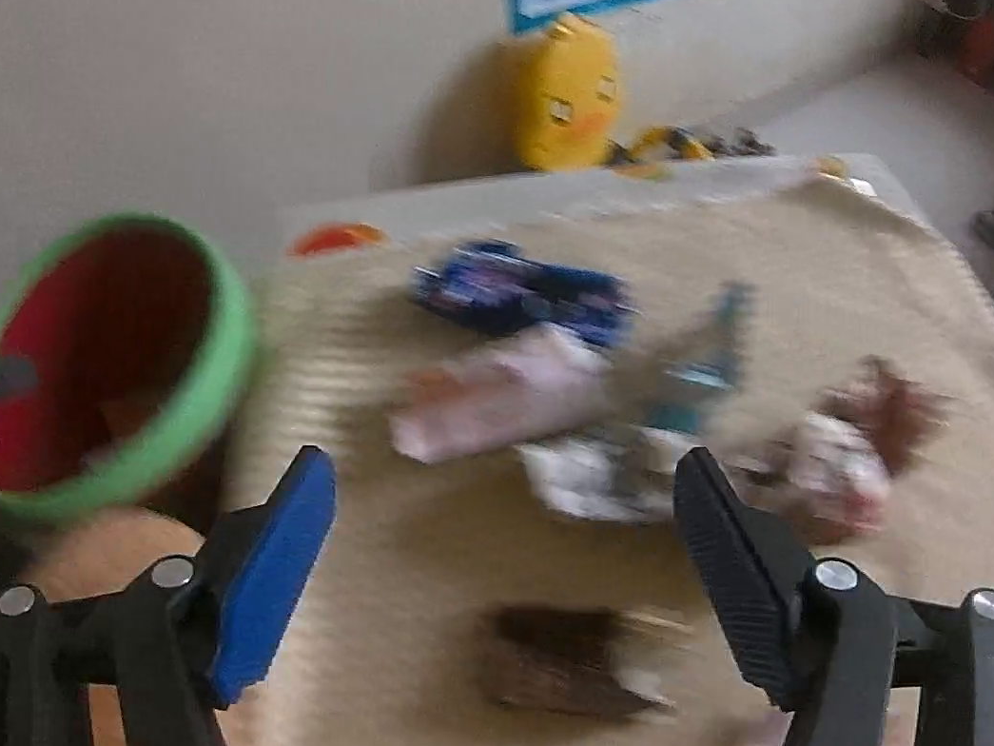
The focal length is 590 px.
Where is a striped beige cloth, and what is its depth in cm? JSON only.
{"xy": [933, 317], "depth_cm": 34.6}
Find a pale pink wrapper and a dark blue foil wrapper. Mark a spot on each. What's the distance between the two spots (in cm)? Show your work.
Pale pink wrapper: at (496, 402), depth ≈ 28.0 cm
Dark blue foil wrapper: at (515, 293), depth ≈ 32.9 cm
Gap in the image plane ≈ 5.5 cm
Depth gap = 32.9 − 28.0 = 4.9 cm
Total distance = √(gap in the image plane² + depth gap²) = √(5.5² + 4.9²) = 7.4 cm
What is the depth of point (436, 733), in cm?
20.8
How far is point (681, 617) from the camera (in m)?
0.241
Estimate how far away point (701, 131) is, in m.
1.145
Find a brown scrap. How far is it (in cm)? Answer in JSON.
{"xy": [572, 659], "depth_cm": 21.8}
